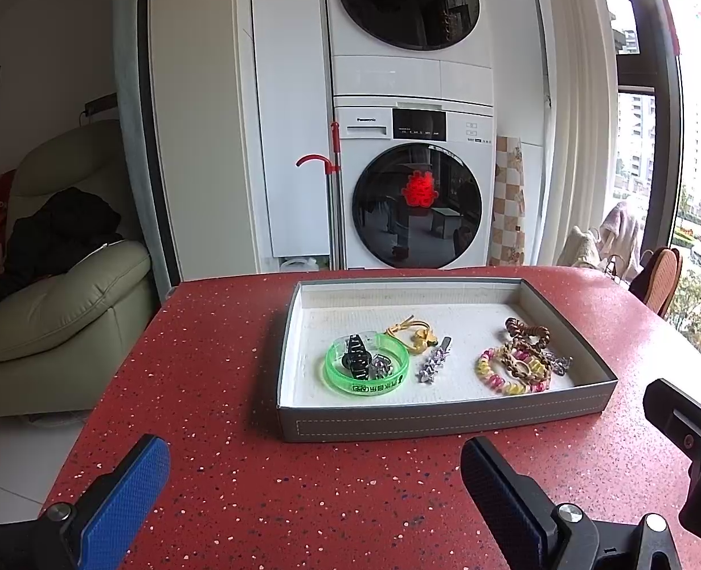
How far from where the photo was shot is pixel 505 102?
1.26 meters

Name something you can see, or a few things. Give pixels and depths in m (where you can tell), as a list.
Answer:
- silver clip (433, 360): 0.312 m
- green bangle (367, 371)
- yellow cord (410, 332)
- red table (311, 545): 0.161 m

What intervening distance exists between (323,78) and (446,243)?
0.77 m

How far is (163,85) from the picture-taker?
2.579 ft

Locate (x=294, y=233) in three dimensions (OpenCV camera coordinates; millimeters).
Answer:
(-213, -201, 1333)

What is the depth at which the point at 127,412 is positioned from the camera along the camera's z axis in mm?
257

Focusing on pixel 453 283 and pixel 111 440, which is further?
pixel 453 283

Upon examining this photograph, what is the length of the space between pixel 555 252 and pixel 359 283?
1112 mm

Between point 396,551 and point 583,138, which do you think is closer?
point 396,551

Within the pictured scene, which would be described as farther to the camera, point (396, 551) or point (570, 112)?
point (570, 112)

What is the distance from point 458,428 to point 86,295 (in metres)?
0.86

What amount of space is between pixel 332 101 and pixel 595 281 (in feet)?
3.27

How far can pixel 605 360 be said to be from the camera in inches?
12.58

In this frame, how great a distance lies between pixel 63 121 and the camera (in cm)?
137.2

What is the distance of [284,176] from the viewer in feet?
4.06

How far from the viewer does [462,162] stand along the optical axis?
1.21 meters

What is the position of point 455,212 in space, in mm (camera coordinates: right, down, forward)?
(401, -284, 1291)

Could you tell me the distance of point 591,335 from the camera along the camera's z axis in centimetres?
36.6
